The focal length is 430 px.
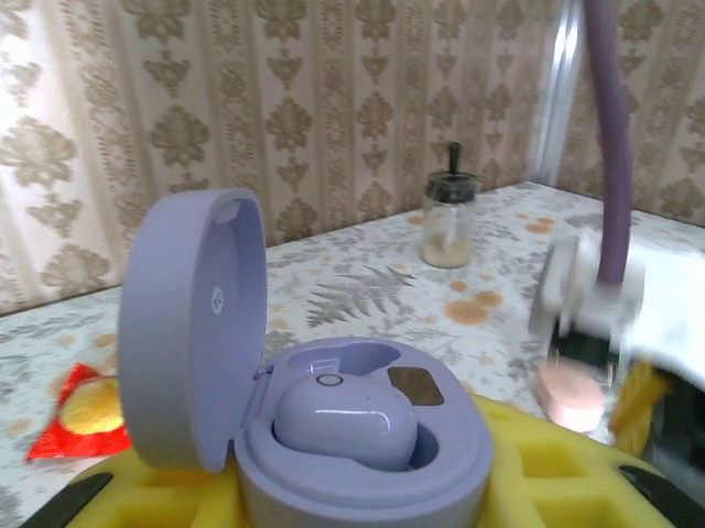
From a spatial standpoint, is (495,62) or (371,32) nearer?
(371,32)

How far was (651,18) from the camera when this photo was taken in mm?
693

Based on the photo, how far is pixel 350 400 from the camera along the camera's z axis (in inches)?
2.38

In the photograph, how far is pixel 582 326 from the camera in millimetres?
148

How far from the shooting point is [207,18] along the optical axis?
1.548 feet

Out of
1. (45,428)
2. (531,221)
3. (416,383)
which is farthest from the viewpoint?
(531,221)

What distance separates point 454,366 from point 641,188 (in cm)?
62.5

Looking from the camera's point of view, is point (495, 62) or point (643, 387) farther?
point (495, 62)

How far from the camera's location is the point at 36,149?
42.8 centimetres

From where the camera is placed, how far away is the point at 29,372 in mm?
372

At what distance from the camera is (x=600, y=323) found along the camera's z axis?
144 mm

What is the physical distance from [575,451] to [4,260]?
0.557m

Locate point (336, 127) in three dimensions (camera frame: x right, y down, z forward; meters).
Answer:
(-0.028, -0.197, 0.613)

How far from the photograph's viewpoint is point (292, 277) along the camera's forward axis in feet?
1.716

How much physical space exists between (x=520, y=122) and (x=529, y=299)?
500mm

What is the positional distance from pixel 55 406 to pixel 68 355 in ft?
0.284

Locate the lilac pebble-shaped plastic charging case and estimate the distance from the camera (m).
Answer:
(364, 488), 0.051 m

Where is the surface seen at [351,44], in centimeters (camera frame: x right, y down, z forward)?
(-0.6, -30.0, 58.0)

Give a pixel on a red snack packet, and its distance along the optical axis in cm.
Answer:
(77, 413), 29.5 cm

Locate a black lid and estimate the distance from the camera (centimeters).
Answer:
(452, 187), 50.0 centimeters
